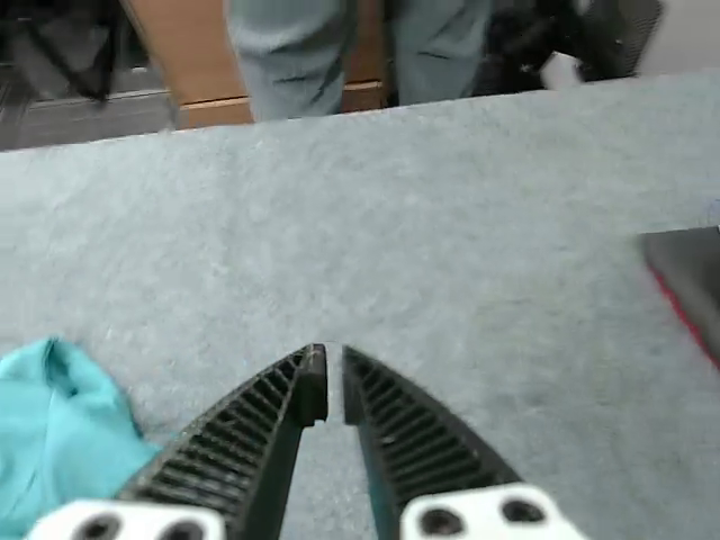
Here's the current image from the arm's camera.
[INFO] lens-to-dark grey shirt seen at 686,264 distance: 35.8 centimetres
[INFO] the surface at 465,497 depth estimate: 7.6 centimetres
[INFO] estimated 3D distance, the crumpled teal shirt seen at 51,440 to the surface at 397,468: 33.2 centimetres
